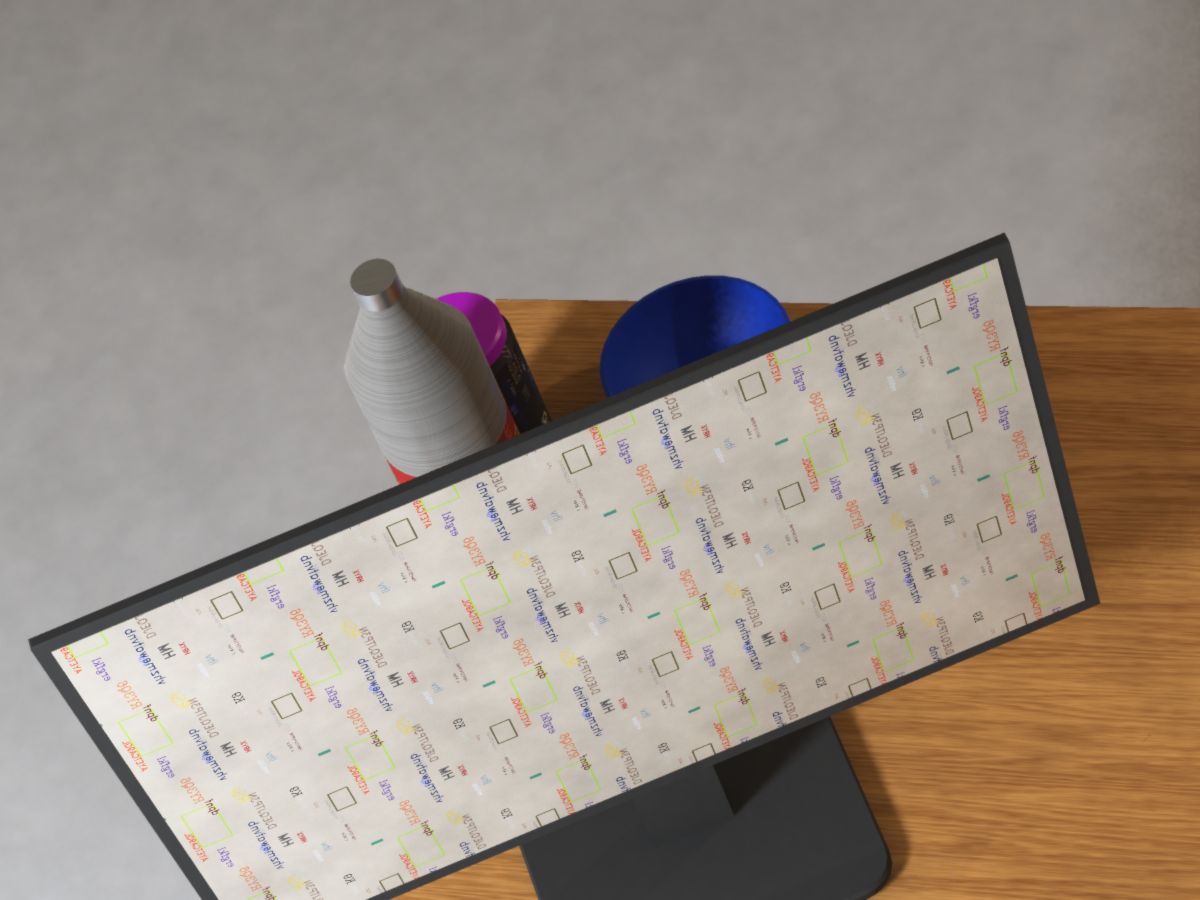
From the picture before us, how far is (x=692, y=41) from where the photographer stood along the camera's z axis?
3.57m

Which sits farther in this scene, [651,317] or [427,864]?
[651,317]

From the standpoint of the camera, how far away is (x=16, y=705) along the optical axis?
327.8 centimetres

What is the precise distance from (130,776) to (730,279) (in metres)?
0.65

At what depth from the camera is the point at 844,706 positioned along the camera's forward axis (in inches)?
87.08

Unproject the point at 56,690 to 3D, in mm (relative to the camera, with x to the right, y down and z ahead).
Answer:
(-503, 223, 3277)

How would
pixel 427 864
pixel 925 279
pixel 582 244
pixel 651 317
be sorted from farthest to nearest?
pixel 582 244 → pixel 651 317 → pixel 427 864 → pixel 925 279

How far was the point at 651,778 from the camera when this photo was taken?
220.5 cm

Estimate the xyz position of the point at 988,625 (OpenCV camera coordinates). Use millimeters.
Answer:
(241, 109, 2194)

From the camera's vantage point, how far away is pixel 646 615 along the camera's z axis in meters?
2.08

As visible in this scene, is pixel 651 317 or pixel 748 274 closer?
pixel 651 317

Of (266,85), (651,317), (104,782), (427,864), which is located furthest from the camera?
(266,85)

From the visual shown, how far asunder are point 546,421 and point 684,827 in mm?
341

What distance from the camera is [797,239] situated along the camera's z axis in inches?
132.93

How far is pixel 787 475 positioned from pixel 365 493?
4.391ft

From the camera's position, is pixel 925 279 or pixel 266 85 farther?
pixel 266 85

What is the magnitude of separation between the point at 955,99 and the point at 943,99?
1.2 centimetres

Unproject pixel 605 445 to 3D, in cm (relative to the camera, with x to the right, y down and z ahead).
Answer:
(0.3, -0.2, 195.9)

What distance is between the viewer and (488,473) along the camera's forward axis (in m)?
1.95

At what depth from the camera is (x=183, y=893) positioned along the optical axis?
3.11 meters

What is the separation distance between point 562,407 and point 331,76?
1.22 metres

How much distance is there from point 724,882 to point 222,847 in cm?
33.4

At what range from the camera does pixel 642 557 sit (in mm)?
2041
